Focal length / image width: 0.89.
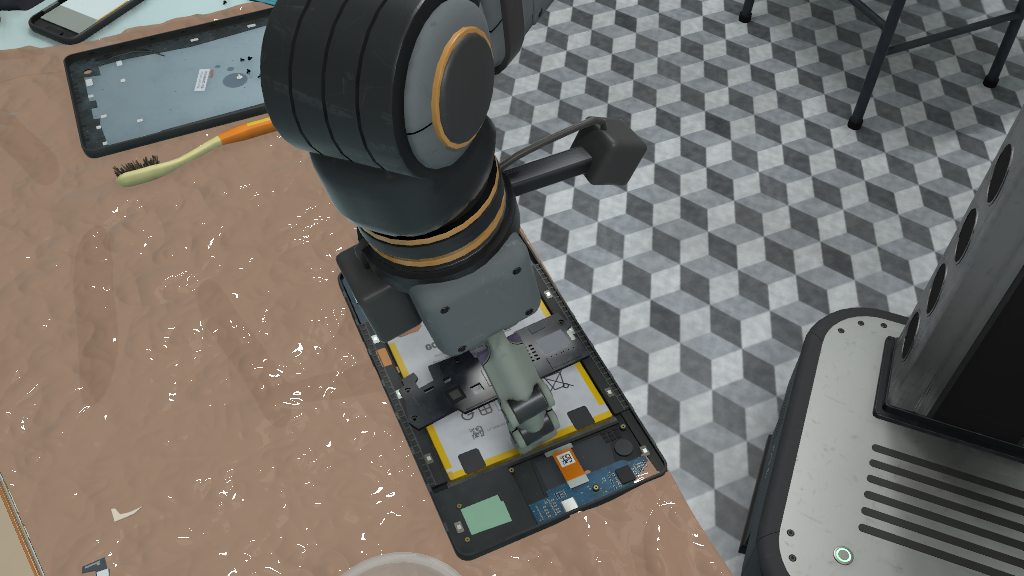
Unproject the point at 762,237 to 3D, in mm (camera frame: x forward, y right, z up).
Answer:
(1654, 454, 92)

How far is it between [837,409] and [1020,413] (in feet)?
0.646

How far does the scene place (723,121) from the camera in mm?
1865

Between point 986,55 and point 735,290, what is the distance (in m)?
0.948

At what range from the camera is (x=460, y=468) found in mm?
489

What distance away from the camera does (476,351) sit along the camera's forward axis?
0.539 meters

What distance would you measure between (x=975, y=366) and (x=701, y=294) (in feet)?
1.952

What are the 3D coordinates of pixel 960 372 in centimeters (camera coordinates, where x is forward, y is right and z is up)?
(102.0, 50.1, -9.4)

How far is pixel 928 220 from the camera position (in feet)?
5.521

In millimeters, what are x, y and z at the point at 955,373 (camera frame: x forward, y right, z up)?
(1024, 498, -96)

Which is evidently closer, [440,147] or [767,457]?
[440,147]

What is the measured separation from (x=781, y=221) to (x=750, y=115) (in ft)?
1.001

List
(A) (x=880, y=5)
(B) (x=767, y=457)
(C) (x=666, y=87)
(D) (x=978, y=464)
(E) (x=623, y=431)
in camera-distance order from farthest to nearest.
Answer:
(A) (x=880, y=5)
(C) (x=666, y=87)
(B) (x=767, y=457)
(D) (x=978, y=464)
(E) (x=623, y=431)

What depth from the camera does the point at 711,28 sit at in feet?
6.819

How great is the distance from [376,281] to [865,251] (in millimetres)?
1424

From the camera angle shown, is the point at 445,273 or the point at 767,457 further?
the point at 767,457

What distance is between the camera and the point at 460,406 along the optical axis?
0.512m

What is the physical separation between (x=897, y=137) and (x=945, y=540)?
41.34 inches

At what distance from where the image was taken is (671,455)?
136.3cm

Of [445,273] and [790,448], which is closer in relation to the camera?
[445,273]

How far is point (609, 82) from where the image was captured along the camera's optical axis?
1949 mm

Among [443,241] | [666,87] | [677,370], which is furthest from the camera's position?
[666,87]

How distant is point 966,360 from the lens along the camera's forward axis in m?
1.003
